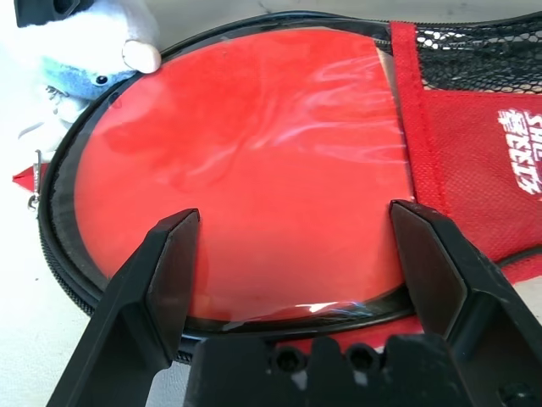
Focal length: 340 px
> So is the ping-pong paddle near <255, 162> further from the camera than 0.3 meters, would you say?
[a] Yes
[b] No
[b] No
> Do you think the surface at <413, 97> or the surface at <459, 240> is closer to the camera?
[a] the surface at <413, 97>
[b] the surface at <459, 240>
[b] the surface at <459, 240>
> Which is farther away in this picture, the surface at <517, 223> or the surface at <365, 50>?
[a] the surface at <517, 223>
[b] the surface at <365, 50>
[b] the surface at <365, 50>
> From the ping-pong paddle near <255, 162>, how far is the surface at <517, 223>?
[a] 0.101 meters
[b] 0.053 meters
[a] 0.101 meters
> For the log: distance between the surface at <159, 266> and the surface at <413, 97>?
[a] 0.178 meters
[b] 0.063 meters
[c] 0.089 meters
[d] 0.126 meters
[d] 0.126 meters
